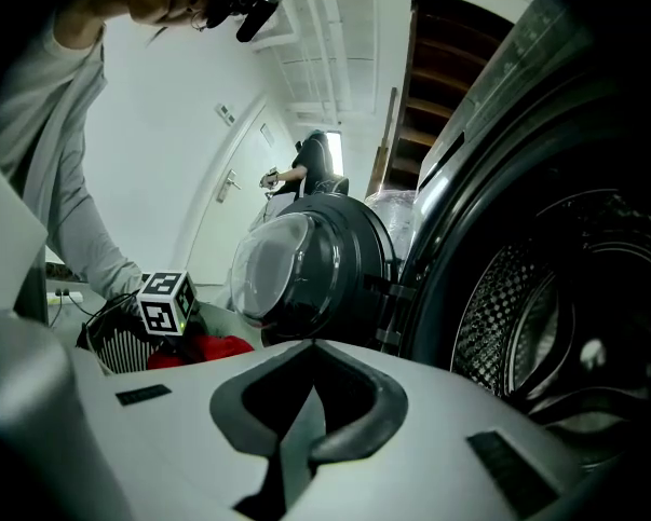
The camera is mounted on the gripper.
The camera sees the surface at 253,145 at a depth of 1.388 metres.
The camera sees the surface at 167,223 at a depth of 0.880 metres.
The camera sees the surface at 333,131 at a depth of 1.800 metres.
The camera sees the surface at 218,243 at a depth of 1.417 metres.
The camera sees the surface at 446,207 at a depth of 0.211 metres.
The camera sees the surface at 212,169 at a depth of 1.084 metres.
